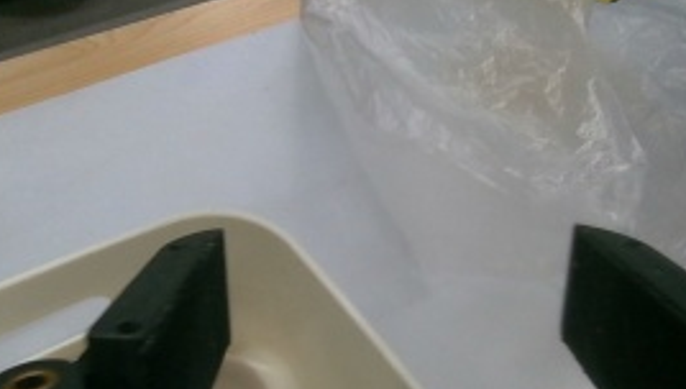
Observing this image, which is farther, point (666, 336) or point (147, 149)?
point (147, 149)

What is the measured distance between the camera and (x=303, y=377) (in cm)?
23.7

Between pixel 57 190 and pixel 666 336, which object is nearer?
pixel 666 336

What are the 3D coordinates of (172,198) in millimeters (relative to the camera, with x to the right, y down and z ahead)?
(-101, 3, 329)

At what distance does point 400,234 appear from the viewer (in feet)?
1.033

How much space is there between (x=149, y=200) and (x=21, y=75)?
19.7 cm

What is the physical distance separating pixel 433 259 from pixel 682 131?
7.63 inches

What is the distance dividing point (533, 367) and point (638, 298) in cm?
20.1

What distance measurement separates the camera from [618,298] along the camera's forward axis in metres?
0.086

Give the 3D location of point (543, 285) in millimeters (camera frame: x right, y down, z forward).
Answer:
(108, 49, 295)

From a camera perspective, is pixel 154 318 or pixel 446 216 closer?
pixel 154 318

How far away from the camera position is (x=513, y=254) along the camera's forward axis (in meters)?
0.308

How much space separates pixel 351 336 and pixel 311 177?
0.176 m

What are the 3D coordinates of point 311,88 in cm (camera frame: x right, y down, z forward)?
(-2.3, -7.5, 40.0)

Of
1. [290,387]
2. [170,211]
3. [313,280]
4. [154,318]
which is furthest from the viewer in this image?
[170,211]

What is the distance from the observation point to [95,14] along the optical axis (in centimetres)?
156.7

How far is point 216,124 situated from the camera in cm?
37.3

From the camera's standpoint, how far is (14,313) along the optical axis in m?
0.182

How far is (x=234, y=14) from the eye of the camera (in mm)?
501

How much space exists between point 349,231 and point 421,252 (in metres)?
0.042

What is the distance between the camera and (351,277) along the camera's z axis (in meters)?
0.295

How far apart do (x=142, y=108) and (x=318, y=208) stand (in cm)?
15.0

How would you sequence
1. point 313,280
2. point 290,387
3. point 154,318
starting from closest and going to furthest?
point 154,318 → point 313,280 → point 290,387
